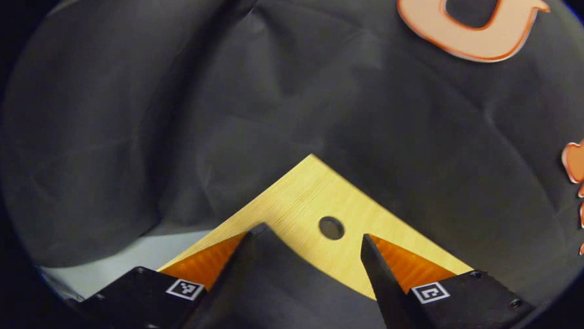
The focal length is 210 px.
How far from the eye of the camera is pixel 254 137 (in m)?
0.523

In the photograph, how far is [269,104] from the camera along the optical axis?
496 millimetres

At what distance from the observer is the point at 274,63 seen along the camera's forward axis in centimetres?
45.0

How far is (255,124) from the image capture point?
517 mm

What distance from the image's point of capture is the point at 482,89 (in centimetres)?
24.3

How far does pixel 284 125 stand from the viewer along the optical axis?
512 millimetres

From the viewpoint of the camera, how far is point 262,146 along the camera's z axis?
526mm
